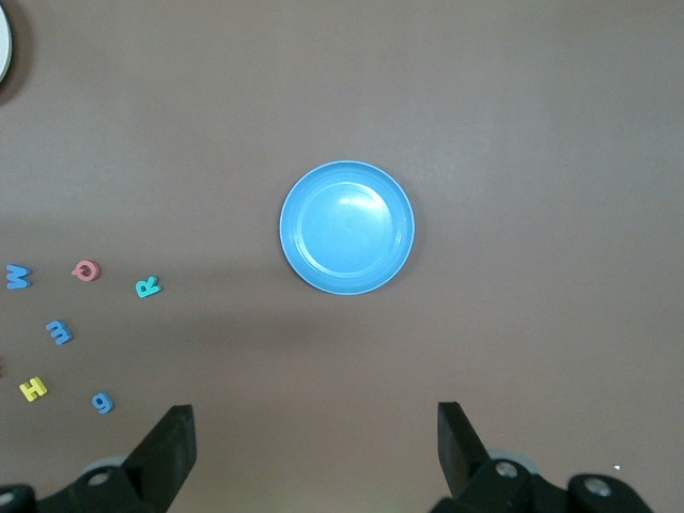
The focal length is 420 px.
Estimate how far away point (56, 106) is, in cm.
62.1
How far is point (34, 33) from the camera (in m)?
0.609
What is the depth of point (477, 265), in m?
0.633
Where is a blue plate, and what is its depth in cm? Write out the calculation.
Position in the image: (347, 227)
Opposite edges: (280, 228), (414, 228)
Span in the image = 414 − 280 = 134 px
Physical span ≈ 19.8 cm
Distance = focal length × physical span / span in the image = 420 × 19.8 / 134 = 62.1 cm
